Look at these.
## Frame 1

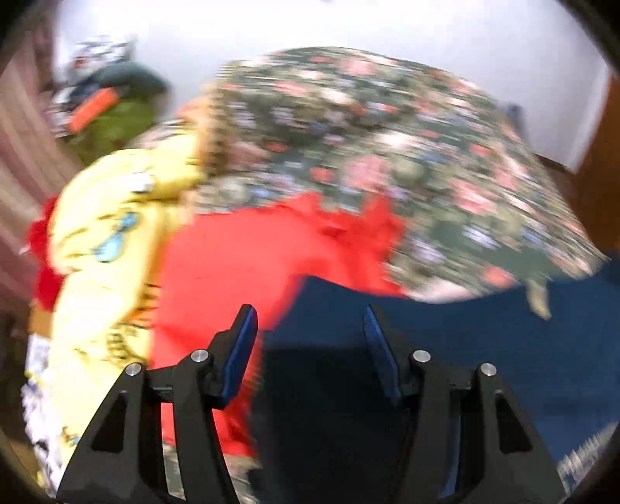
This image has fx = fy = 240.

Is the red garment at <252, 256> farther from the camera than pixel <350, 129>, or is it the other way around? pixel <350, 129>
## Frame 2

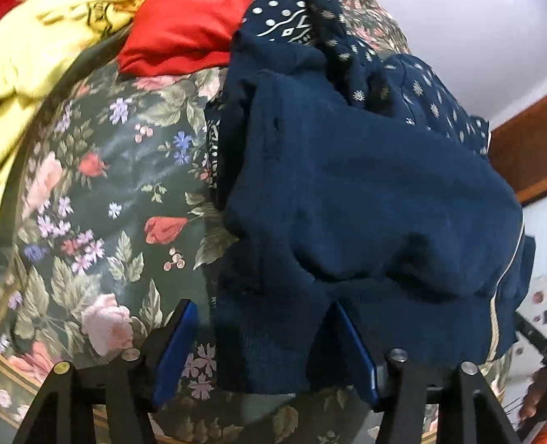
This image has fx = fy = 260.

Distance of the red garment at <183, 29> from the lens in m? 0.18m
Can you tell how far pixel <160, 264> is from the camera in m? 0.14m
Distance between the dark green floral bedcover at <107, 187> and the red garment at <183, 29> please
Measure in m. 0.17m
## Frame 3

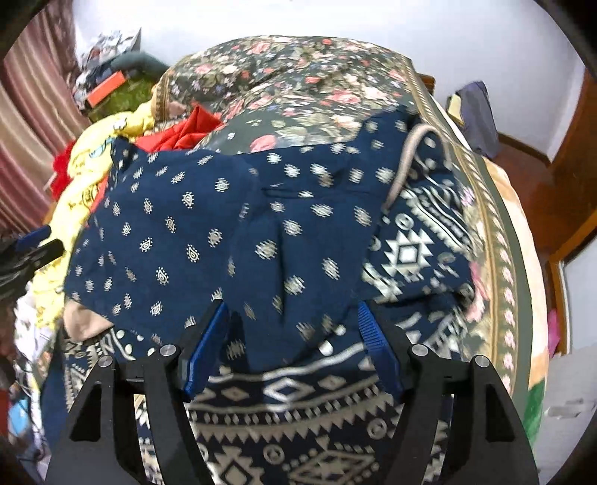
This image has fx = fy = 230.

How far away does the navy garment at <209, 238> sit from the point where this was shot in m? 0.14m
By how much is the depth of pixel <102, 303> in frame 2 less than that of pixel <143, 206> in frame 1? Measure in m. 0.12m
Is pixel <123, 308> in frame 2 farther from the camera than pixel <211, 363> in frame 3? yes
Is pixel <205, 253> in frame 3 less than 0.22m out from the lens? yes
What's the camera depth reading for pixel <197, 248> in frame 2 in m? 0.15m
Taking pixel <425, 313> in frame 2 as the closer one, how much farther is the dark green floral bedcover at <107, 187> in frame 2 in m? 0.04m
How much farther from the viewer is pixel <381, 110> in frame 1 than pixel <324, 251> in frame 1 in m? 0.15m
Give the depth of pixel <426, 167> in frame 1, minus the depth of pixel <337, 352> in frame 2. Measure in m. 0.16m
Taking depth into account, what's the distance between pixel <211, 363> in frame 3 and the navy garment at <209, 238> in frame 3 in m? 0.08m
